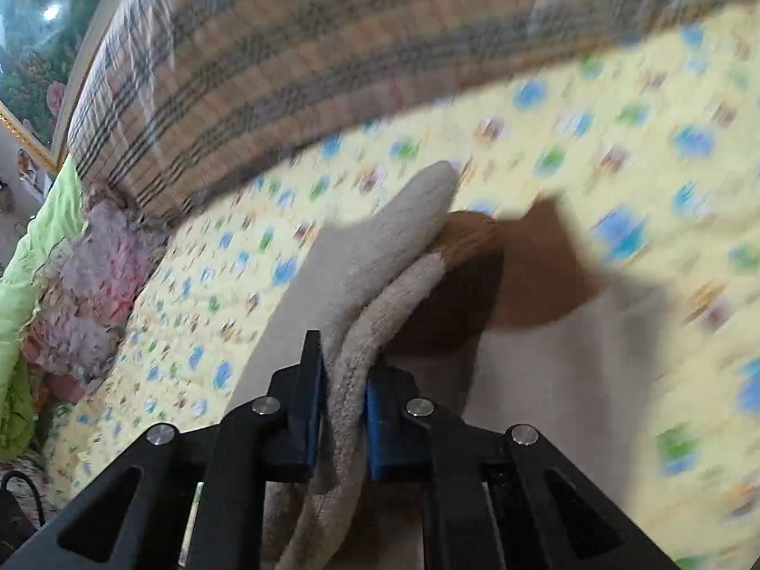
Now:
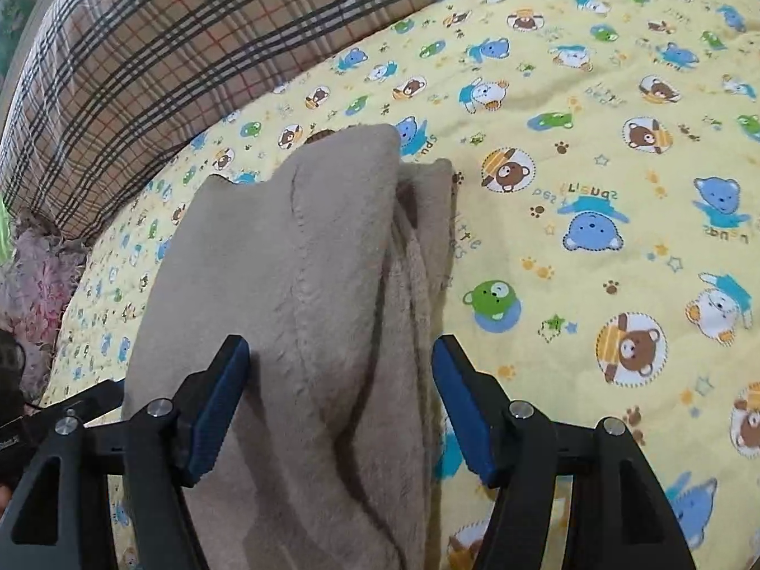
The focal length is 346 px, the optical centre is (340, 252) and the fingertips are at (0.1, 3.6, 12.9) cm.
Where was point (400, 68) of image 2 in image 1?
[597, 127]
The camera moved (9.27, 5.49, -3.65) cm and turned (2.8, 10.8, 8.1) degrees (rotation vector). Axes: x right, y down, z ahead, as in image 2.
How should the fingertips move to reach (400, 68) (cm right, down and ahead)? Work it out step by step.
Match in image 1: (597, 127)
Lens distortion: too large to triangulate
Estimated depth ≈ 28.0 cm
Right of the camera ≈ 5.6 cm
Down from the camera ≈ -16.8 cm
Offset = (right, down, depth) - fingertips = (5.6, -16.8, 28.0) - (0.1, 3.6, 12.9) = (5.5, -20.4, 15.1) cm
If I closed now, would that point be between the fingertips? no
